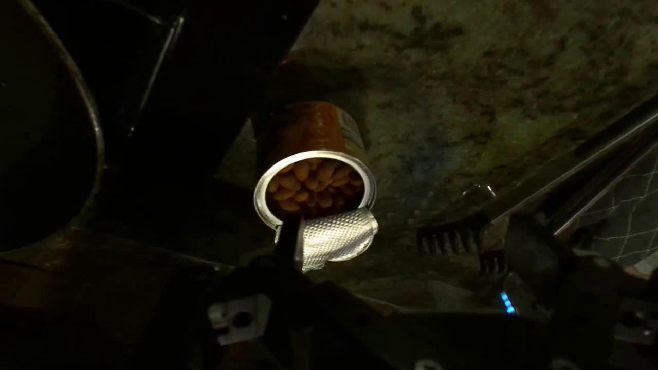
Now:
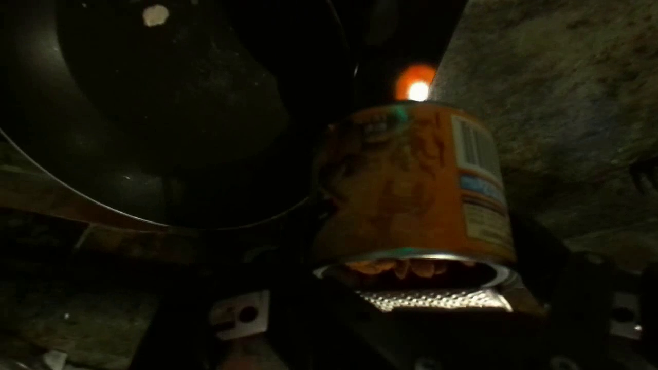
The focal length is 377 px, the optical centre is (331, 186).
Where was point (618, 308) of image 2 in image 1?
on the gripper
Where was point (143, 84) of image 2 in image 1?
out of view
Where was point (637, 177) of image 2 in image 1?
[420, 240]
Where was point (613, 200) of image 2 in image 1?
[403, 254]
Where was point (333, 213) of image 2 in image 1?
moved
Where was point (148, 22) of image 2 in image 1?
out of view
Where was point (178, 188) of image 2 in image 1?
out of view
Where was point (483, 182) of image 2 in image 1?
moved
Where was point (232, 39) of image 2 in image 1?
out of view
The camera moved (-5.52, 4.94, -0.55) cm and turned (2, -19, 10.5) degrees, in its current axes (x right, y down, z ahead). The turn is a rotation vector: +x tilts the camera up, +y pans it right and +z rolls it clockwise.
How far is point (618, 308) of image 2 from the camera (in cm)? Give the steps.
Match in image 1: it moves with the camera, so can't triangulate
Estimated depth ≈ 11.1 cm
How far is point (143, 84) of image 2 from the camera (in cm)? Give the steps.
Match in image 1: out of view, so can't triangulate
Estimated depth ≈ 23.3 cm
